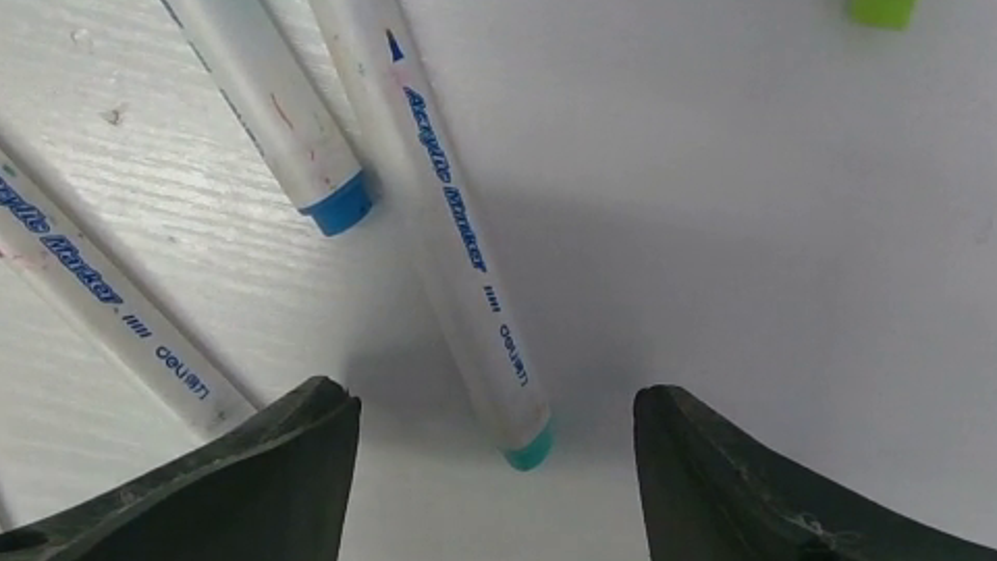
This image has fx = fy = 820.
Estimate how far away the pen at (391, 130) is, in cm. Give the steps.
True size ≈ 1.3 cm
Edge pixels: (365, 141), (438, 112)
Size in pixels = √((438 - 365)² + (141 - 112)²) = 79 px
Depth = focal length × true size / size in pixels = 820 × 1.3 / 79 = 13.5 cm
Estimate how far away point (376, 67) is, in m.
0.12
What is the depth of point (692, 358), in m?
0.15
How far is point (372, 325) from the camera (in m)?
0.15
